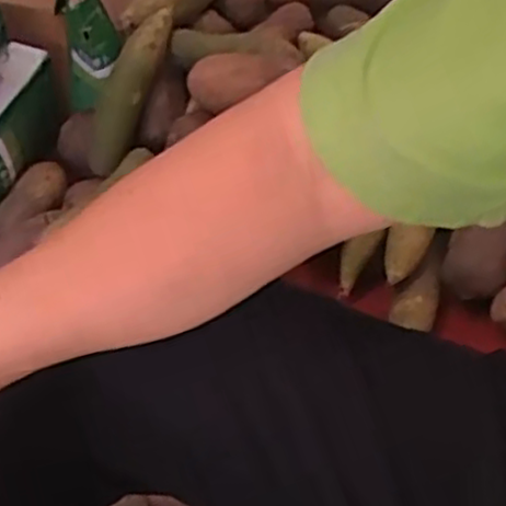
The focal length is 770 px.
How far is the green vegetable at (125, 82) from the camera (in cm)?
95.5
